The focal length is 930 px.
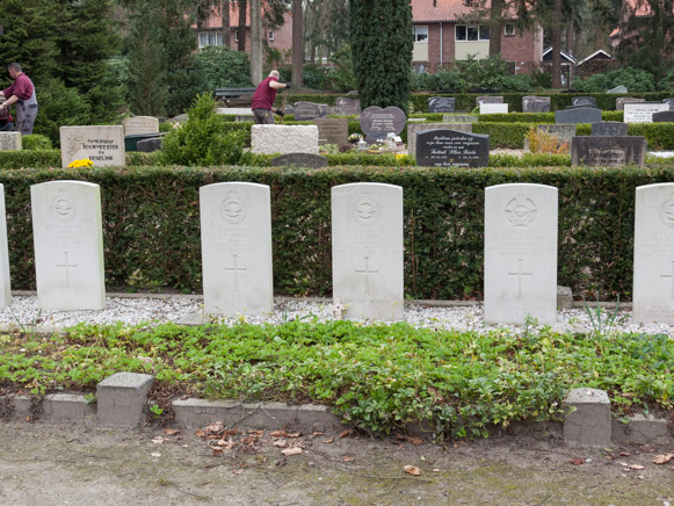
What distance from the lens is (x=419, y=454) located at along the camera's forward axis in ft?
15.8

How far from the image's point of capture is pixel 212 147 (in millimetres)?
11554

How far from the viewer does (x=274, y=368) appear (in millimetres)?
5503

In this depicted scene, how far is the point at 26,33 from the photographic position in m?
23.4

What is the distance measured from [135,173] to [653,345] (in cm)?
476

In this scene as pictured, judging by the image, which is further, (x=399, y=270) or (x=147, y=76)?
(x=147, y=76)

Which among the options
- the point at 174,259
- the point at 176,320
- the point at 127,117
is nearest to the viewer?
the point at 176,320

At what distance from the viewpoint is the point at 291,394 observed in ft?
17.3

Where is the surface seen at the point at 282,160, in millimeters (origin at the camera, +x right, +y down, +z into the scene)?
(-824, -1390, 13955)

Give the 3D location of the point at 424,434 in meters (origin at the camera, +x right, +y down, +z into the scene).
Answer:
(0.47, 0.98, 5.01)

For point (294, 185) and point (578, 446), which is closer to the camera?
point (578, 446)

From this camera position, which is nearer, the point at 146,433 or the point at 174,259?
the point at 146,433

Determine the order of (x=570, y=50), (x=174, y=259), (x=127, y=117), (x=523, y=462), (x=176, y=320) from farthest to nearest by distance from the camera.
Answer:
(x=570, y=50), (x=127, y=117), (x=174, y=259), (x=176, y=320), (x=523, y=462)

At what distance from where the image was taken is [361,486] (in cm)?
443

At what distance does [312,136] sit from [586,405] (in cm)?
1414

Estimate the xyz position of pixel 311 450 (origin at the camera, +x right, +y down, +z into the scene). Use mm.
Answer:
(-135, 1043, 4887)

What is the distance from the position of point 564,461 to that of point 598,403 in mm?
389

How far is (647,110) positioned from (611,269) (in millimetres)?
19949

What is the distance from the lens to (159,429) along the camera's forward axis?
17.1 feet

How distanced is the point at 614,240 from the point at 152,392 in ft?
14.0

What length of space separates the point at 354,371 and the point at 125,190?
3954 mm

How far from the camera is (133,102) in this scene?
1075 inches

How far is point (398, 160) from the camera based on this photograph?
47.6ft
